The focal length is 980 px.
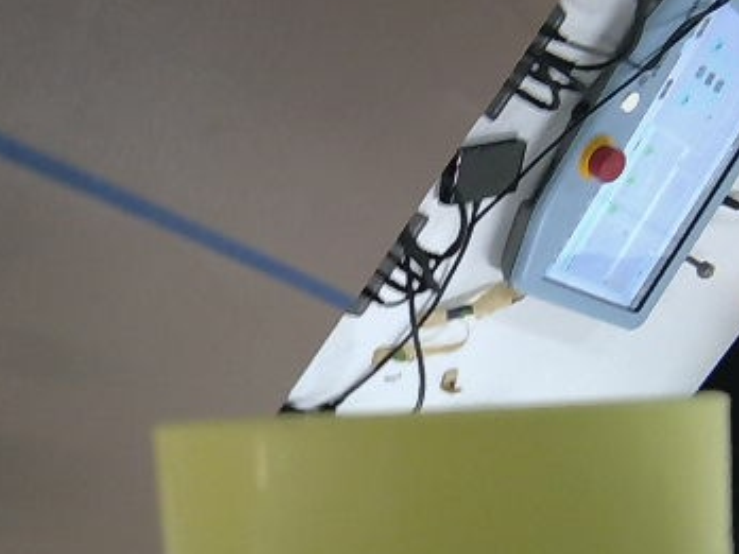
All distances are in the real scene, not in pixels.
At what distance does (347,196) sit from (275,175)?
2.02 inches

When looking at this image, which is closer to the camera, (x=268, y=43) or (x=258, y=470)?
(x=258, y=470)

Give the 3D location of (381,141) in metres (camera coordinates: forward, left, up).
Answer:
(0.533, -0.006, 0.074)

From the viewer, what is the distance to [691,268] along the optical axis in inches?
39.46

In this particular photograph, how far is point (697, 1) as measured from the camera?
2.433 feet

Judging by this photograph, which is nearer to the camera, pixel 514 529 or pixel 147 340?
pixel 514 529

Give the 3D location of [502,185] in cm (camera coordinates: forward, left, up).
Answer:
(74.2, -10.0, 6.9)

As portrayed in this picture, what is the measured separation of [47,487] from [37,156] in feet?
0.637

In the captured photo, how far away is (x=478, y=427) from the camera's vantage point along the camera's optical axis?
0.094 m

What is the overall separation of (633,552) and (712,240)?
95.1 cm

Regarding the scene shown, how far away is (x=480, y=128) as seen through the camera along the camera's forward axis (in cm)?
71.2

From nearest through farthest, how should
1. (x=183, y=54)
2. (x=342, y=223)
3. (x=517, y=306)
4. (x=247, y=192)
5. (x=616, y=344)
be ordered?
1. (x=183, y=54)
2. (x=247, y=192)
3. (x=342, y=223)
4. (x=517, y=306)
5. (x=616, y=344)

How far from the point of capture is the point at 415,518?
94mm

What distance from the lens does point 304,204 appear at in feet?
1.720

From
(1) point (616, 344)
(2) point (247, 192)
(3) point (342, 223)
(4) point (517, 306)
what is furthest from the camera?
(1) point (616, 344)

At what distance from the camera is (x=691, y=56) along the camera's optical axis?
0.777 metres

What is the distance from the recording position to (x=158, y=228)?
1.573 feet

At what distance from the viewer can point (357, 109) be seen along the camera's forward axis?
1.681ft

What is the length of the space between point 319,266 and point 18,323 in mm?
168

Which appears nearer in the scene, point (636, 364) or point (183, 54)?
point (183, 54)

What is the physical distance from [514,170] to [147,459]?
35.7 centimetres

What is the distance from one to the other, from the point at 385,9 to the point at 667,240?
487 millimetres

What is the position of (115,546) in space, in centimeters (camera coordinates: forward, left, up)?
(57.7, 15.0, -15.9)
